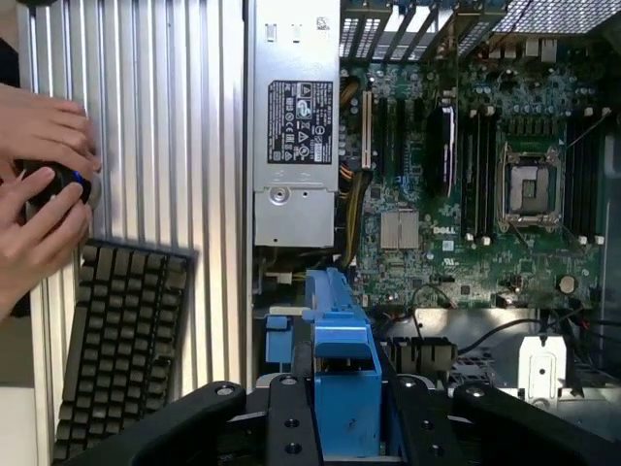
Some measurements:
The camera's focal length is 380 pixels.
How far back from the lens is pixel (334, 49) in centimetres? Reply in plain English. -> I'd say 29.4 cm.
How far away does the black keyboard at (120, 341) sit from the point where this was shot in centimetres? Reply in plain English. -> Roughly 44.2 cm from the viewpoint.
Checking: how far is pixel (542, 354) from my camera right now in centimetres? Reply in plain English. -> 37.8 cm.
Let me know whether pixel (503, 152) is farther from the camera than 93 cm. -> no
